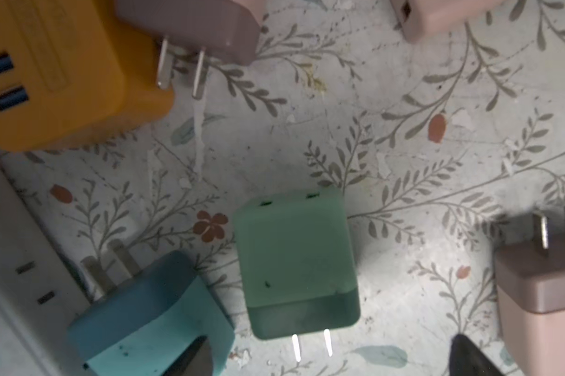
the orange power strip at (28, 41) fingertip range (inches) ... 4.9
